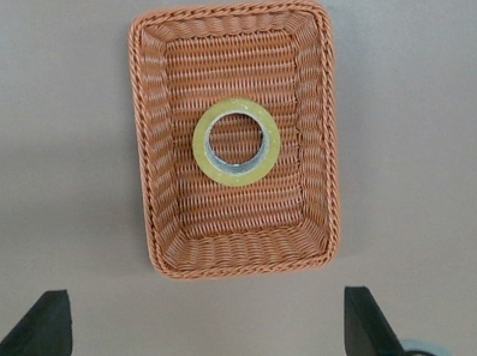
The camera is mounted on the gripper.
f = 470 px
Q: Which object is smaller, the basket located at (263, 53) or the tape, in terms of real physical size?
A: the tape
Q: With the tape as the fixed target, is the basket located at (263, 53) moved down or up in the image?
A: down
